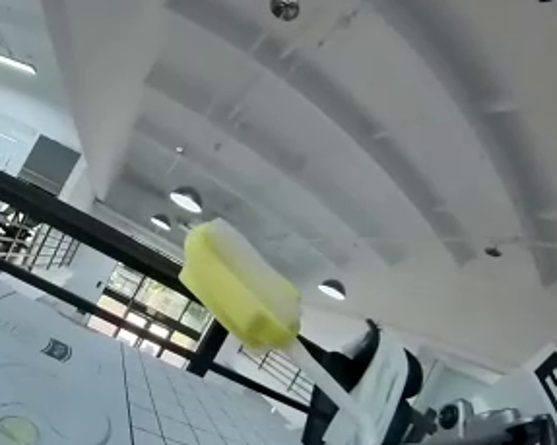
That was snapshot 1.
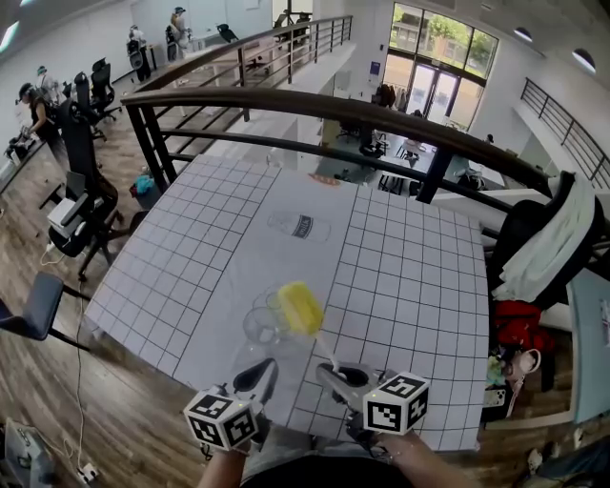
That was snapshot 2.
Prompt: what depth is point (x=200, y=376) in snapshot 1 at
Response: The camera is separated from point (x=200, y=376) in snapshot 1 by 83 cm.

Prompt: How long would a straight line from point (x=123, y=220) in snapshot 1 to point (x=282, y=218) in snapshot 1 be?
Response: A straight line from point (x=123, y=220) in snapshot 1 to point (x=282, y=218) in snapshot 1 would be 356 cm long.

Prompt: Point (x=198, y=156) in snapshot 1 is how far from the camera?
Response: The depth of point (x=198, y=156) in snapshot 1 is 490 cm.

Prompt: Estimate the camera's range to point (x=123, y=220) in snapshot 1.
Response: The camera sees point (x=123, y=220) in snapshot 1 at a depth of 620 cm.

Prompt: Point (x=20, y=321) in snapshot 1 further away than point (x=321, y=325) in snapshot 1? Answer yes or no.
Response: no

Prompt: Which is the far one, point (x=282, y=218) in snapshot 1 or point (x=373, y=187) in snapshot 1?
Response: Between point (x=282, y=218) in snapshot 1 and point (x=373, y=187) in snapshot 1, the greater distance from the camera belongs to point (x=282, y=218) in snapshot 1.

